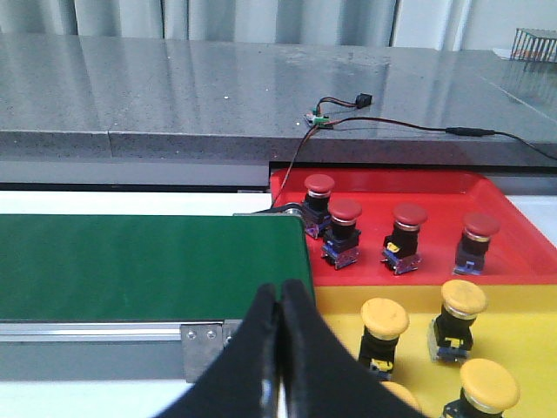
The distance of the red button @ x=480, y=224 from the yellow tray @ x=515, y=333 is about 11.1 centimetres.
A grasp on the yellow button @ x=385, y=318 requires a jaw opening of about 3.6 centimetres.
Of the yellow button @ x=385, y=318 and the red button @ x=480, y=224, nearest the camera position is the yellow button.
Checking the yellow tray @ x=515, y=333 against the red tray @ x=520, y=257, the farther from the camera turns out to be the red tray.
